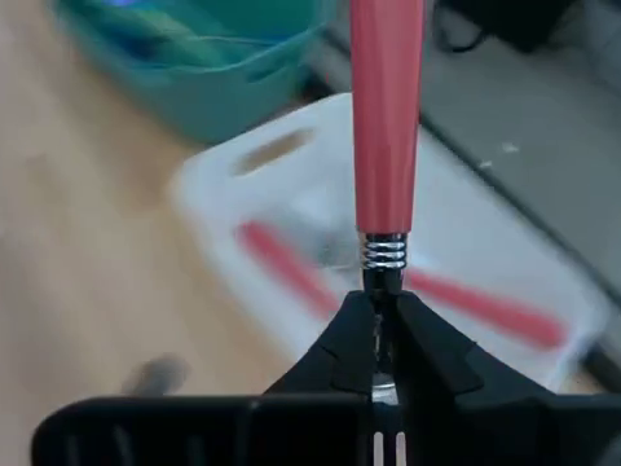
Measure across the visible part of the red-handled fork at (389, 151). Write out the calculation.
Real size ≈ 1.3 cm
Opposite edges: (355, 151), (415, 151)
Apparent size = 415 − 355 = 60 px
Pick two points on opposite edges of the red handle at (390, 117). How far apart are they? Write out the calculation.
Real size ≈ 1.4 cm
Opposite edges: (353, 117), (418, 117)
Apparent size = 418 − 353 = 65 px
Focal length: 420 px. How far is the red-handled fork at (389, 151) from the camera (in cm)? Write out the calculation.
Distance = focal length × real size / apparent size = 420 × 1.3 / 60 = 9.1 cm
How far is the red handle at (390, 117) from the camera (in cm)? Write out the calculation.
Distance = focal length × real size / apparent size = 420 × 1.4 / 65 = 9.0 cm
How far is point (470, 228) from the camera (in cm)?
26.8
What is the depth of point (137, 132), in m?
0.319
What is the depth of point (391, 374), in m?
0.098
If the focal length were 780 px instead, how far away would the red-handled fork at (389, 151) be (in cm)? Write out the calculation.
Distance = focal length × real size / apparent size = 780 × 1.3 / 60 = 16.9 cm
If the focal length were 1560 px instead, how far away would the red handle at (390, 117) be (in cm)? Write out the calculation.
Distance = focal length × real size / apparent size = 1560 × 1.4 / 65 = 33.6 cm
